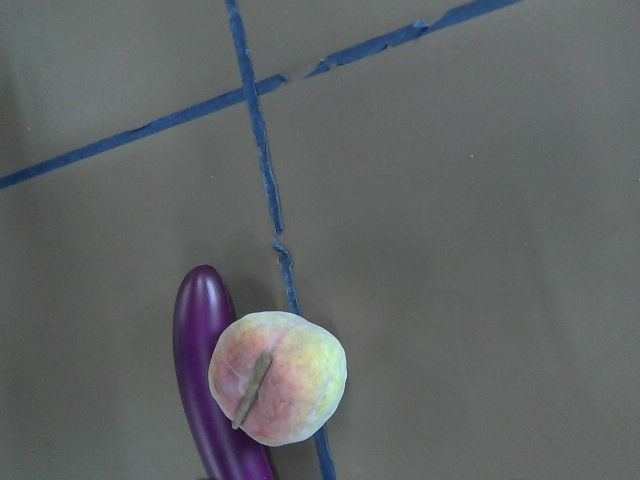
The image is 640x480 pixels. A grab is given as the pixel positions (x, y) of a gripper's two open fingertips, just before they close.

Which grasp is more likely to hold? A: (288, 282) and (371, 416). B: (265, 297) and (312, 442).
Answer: B

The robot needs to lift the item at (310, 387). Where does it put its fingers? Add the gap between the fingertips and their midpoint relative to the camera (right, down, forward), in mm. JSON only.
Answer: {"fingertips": [[240, 310], [321, 438]], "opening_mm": 90, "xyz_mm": [-25, 81, 279]}

